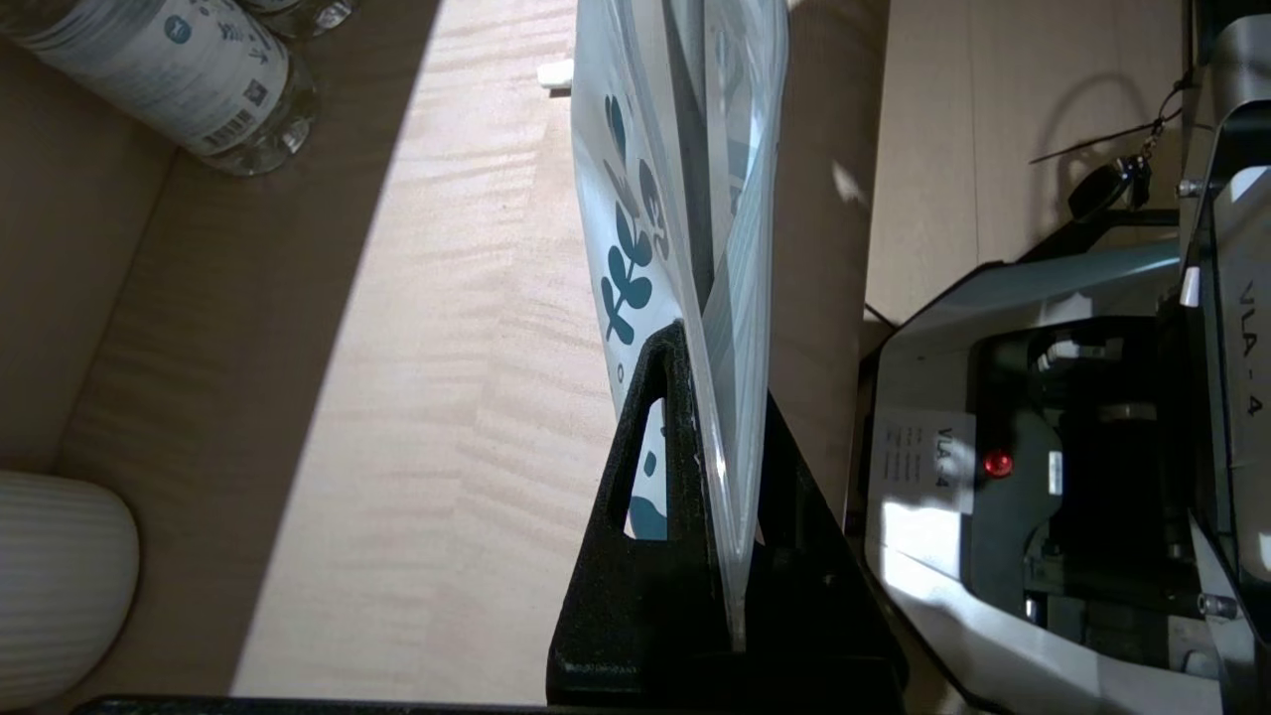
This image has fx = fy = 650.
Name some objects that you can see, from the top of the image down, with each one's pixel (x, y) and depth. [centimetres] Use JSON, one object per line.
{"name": "clear plastic bottle", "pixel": [205, 74], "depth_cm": 27.1}
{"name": "small white object", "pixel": [557, 75], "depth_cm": 28.2}
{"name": "small white object", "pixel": [1190, 290], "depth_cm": 33.1}
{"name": "white ribbed pot", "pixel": [70, 553], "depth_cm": 24.8}

